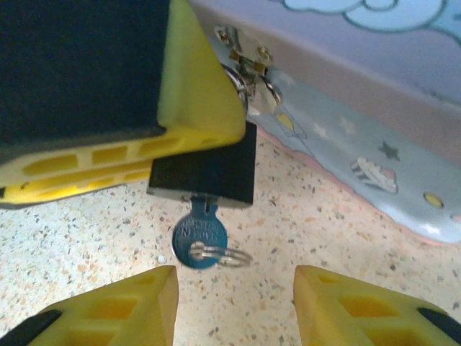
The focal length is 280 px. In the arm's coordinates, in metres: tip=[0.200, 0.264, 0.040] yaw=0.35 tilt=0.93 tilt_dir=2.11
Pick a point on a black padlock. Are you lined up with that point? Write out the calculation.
Black padlock: at (205, 174)
Going straight down, the gripper lands at: (254, 287)
Gap right in the image ≈ -0.001 m
Gap up in the image ≈ 0.026 m
Image right, in the arm's axes = (cos(yaw), sin(yaw)) = (cos(0.35), sin(0.35)) = (0.939, 0.343)
Image up, in the arm's axes = (-sin(yaw), cos(yaw)) = (-0.343, 0.939)
Move = gap right × image right + gap up × image up = -0.001 × (0.939, 0.343) + 0.026 × (-0.343, 0.939) = (-0.010, 0.024) m
Target = tip + move = (0.200, 0.264) + (-0.010, 0.024) = (0.190, 0.288) m
Length of the move = √((-0.010)² + 0.024²) = 0.026 m
Lined up (within 0.02 m)? 0.026 ≥ 0.02, so no
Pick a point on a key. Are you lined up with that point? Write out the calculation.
Key: at (198, 238)
Going straight down, the gripper lands at: (254, 287)
Gap right in the image ≈ -0.007 m
Gap up in the image ≈ 0.010 m
Image right, in the arm's axes = (cos(yaw), sin(yaw)) = (cos(0.35), sin(0.35)) = (0.939, 0.343)
Image up, in the arm's axes = (-sin(yaw), cos(yaw)) = (-0.343, 0.939)
Move = gap right × image right + gap up × image up = -0.007 × (0.939, 0.343) + 0.010 × (-0.343, 0.939) = (-0.010, 0.007) m
Target = tip + move = (0.200, 0.264) + (-0.010, 0.007) = (0.190, 0.271) m
Length of the move = √((-0.010)² + 0.007²) = 0.012 m
Lined up (within 0.02 m)? 0.012 < 0.02, so yes
